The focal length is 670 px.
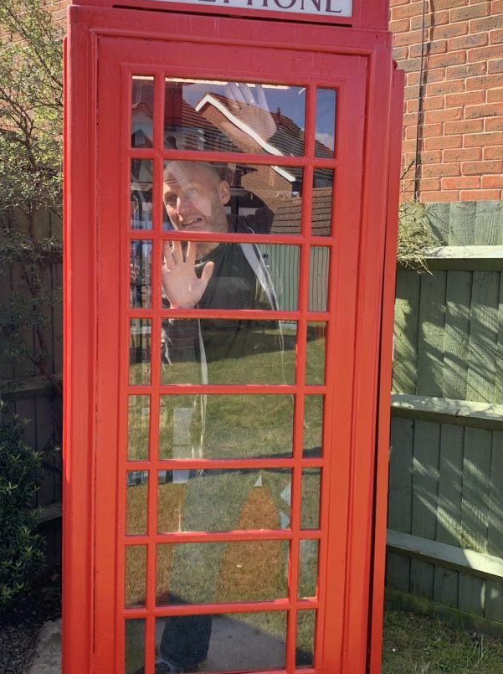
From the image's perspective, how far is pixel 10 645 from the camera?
3.27 metres

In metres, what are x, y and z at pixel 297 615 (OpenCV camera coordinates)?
(0.17, 1.02, 2.44)

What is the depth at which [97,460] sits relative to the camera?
7.33 feet

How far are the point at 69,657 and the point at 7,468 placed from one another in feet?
3.77

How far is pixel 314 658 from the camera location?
8.07ft

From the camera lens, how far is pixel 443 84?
13.3ft

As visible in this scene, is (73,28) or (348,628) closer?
(73,28)

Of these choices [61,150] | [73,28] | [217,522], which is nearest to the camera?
[73,28]

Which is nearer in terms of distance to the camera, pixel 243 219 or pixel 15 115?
pixel 243 219

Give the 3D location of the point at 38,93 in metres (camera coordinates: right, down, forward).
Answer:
(-1.08, -1.23, 3.35)

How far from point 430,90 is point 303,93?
7.49 ft

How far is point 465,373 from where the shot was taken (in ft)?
11.1

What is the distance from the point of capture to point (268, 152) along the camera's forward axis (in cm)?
215

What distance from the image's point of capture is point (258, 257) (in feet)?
7.25

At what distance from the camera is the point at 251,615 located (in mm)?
2451

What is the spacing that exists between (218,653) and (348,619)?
495 mm

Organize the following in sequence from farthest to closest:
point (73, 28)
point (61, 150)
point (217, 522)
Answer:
point (61, 150)
point (217, 522)
point (73, 28)

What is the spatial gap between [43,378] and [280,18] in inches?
99.1

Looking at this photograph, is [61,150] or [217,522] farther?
[61,150]

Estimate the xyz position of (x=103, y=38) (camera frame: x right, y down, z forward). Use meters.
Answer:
(-0.46, -0.92, 2.04)

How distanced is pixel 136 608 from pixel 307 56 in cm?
195

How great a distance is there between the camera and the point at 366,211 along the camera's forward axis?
7.32 feet

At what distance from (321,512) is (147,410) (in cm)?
72
